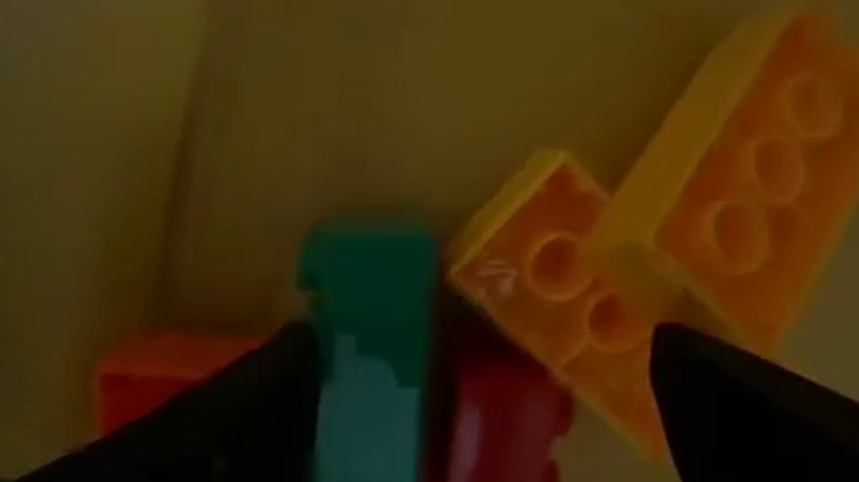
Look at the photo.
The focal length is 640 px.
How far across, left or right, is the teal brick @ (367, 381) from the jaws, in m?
0.022 meters to the left.
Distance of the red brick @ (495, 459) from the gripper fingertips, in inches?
1.0 inches.
